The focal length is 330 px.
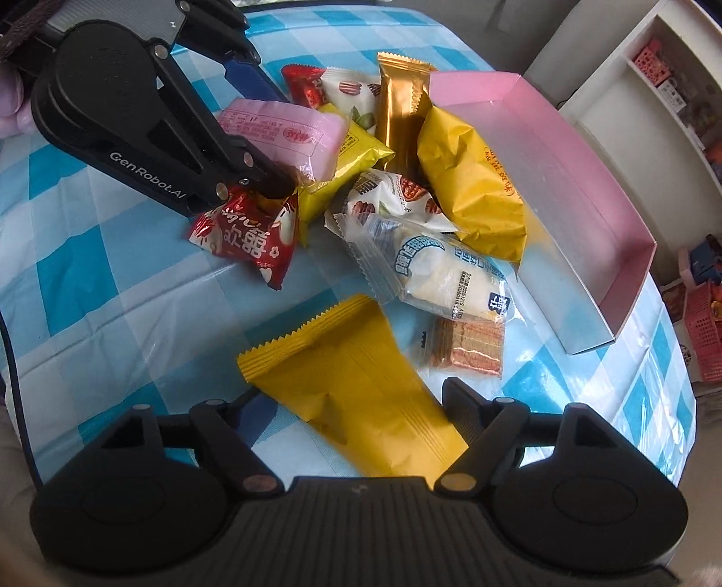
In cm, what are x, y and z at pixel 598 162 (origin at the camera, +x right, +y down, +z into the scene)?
(26.6, -16.0, 27.5)

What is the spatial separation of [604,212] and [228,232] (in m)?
0.380

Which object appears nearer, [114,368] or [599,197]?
[114,368]

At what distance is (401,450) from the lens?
0.412ft

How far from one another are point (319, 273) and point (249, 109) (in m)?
0.106

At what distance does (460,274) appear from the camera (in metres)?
0.156

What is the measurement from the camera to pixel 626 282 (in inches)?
9.51

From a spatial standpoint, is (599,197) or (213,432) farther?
(599,197)

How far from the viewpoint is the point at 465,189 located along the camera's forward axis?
17.6 centimetres

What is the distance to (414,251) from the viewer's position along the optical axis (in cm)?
13.0

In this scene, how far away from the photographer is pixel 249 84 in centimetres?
15.3

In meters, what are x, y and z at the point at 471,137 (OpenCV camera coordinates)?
(0.065, -0.097, 0.167)

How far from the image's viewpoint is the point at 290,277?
0.190 m

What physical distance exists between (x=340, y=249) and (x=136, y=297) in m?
0.126

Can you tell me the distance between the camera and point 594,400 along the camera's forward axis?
0.217 m

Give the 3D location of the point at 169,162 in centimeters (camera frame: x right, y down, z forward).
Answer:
(-5.9, -4.5, 8.6)

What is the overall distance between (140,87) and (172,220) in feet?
0.378

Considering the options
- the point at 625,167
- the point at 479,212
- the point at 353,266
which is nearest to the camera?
the point at 479,212

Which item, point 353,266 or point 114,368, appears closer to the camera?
point 114,368

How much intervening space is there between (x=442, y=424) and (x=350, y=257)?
0.115m

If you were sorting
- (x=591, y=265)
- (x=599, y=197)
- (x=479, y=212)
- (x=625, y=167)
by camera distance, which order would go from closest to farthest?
(x=479, y=212) → (x=591, y=265) → (x=599, y=197) → (x=625, y=167)

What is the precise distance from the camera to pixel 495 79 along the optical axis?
28.1 centimetres

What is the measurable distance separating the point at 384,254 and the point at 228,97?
0.207 meters
